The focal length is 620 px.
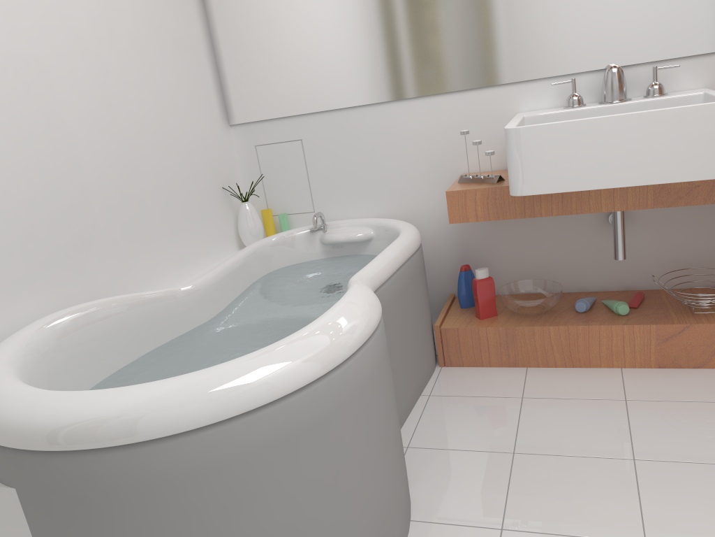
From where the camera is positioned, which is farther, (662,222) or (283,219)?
(283,219)

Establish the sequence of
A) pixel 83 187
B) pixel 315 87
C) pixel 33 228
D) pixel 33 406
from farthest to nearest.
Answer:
1. pixel 315 87
2. pixel 83 187
3. pixel 33 228
4. pixel 33 406

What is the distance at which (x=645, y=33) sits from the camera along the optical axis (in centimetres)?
220

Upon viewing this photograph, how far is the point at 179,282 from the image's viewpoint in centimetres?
244

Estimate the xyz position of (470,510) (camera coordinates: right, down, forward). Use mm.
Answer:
(302, 647, 1660)

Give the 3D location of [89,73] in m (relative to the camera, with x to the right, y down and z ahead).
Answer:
(-0.88, -0.64, 2.04)

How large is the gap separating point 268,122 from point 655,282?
1.72 m

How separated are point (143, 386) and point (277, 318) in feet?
3.02

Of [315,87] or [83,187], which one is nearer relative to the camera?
[83,187]

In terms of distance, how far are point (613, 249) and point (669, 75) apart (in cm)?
67

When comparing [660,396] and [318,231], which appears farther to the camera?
[318,231]

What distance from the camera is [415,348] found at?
7.39ft

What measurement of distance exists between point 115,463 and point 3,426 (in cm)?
24

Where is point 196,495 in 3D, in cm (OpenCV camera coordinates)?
(-30, 42, 115)

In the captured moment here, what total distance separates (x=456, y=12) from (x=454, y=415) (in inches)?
59.5

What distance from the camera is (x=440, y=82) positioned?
97.7 inches

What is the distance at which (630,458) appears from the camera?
1.76m

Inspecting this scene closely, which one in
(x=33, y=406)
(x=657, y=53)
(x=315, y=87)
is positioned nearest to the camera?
(x=33, y=406)

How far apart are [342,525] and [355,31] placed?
6.34 ft

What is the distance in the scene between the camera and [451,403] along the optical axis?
221cm

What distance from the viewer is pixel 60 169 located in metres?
1.91

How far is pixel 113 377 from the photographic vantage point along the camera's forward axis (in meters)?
1.81

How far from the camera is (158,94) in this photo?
2.37 m
